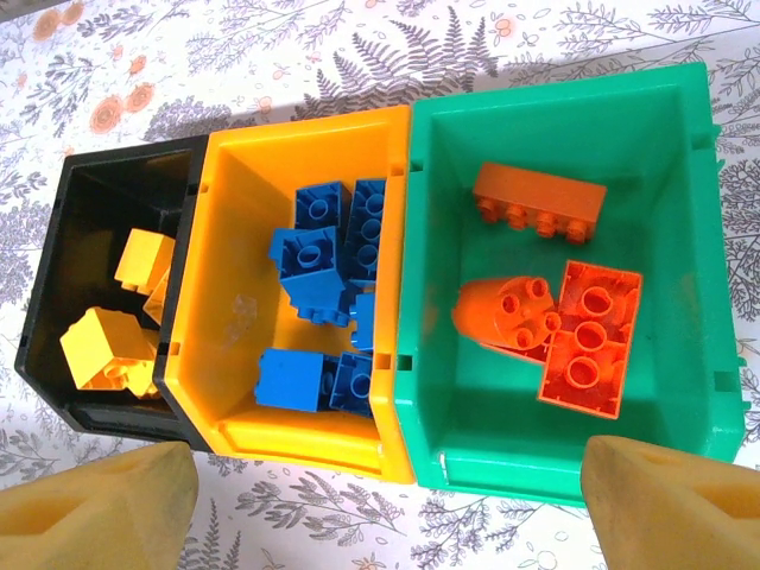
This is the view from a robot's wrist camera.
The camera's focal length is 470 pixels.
**Question:** If the two vertical halves of the frame changed places, would the part of the black bin @ (71, 201) be found to the left of the centre line?
**Answer:** no

**Question:** Suppose the yellow-orange bin @ (226, 156) and a cup placed at the exact middle of the image trade positions. Which way does the cup travel, right or left?
**Answer:** left

